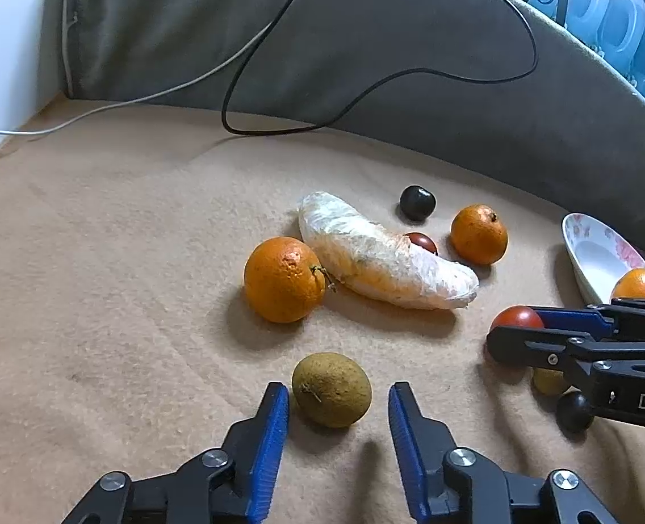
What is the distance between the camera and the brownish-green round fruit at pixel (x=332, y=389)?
Close to 11.4 cm.
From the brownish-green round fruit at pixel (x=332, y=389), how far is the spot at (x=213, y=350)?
5.3 cm
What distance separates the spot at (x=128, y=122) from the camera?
Looks like 24.9 cm.
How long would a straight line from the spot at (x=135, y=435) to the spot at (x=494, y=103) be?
I get 36.3 cm.
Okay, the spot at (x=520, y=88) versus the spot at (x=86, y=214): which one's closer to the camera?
The spot at (x=86, y=214) is closer.
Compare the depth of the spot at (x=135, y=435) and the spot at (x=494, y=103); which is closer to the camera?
The spot at (x=135, y=435) is closer to the camera.
